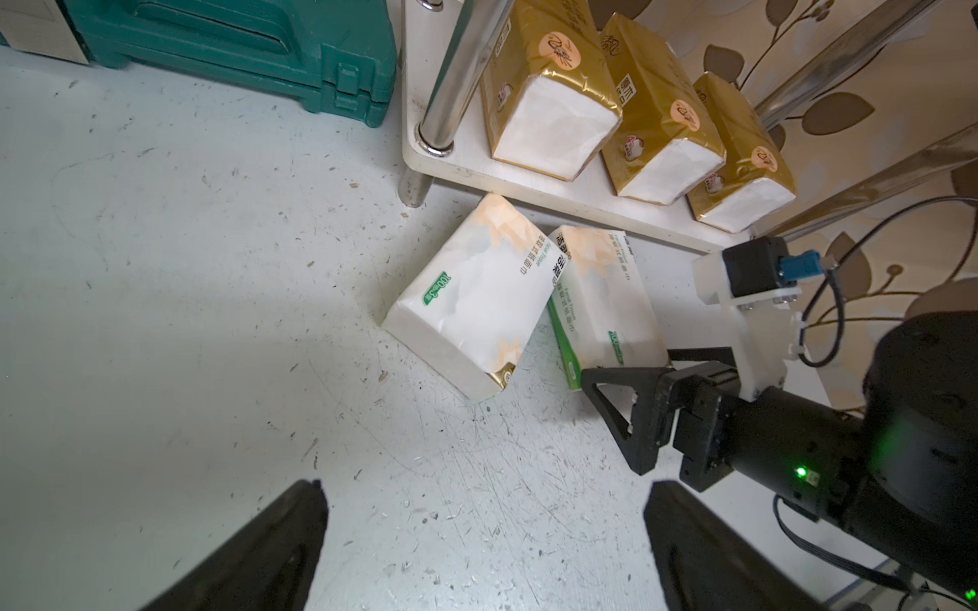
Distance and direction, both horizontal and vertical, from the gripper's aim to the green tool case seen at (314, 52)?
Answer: left 12.4cm; up 12.9cm
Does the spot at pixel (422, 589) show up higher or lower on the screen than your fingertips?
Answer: lower
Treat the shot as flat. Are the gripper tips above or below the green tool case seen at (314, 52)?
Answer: below
